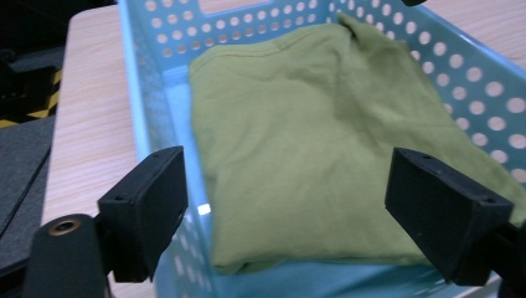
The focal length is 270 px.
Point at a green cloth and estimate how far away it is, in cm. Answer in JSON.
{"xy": [316, 97], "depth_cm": 23.1}
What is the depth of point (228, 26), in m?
0.28
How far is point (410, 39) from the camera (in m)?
0.21
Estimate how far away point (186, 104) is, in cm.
26.0
